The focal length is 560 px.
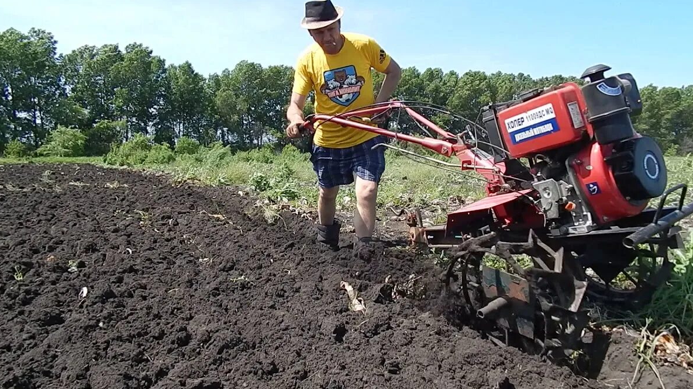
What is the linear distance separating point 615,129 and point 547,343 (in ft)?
3.43

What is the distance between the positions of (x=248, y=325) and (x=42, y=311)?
1.21 meters

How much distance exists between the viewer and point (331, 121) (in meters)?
4.25

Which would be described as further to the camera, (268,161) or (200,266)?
(268,161)

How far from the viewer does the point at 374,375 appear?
2.57 metres

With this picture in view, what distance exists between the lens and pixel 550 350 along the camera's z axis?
2.64m

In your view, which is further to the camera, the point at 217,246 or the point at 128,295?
the point at 217,246

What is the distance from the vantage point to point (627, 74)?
272cm

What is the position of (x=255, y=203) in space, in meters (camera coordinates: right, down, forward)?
(-1.14, 0.11, 6.95)

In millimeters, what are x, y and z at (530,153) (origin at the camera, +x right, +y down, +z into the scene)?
(955, -214, 2907)

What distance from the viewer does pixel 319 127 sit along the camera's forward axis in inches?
179

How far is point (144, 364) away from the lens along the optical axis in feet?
8.78

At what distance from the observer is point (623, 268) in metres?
3.19

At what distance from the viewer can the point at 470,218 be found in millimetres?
3445

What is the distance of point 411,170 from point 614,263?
8679 mm

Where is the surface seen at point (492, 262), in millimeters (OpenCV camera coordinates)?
(1073, 500, 4107)

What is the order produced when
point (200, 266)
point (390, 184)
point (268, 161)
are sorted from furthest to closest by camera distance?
1. point (268, 161)
2. point (390, 184)
3. point (200, 266)

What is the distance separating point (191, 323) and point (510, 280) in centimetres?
175

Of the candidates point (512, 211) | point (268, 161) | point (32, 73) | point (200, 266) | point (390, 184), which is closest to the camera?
point (512, 211)

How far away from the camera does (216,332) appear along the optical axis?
298 centimetres

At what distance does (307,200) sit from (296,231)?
6.10ft

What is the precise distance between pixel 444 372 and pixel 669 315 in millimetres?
1331

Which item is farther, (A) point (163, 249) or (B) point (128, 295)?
(A) point (163, 249)
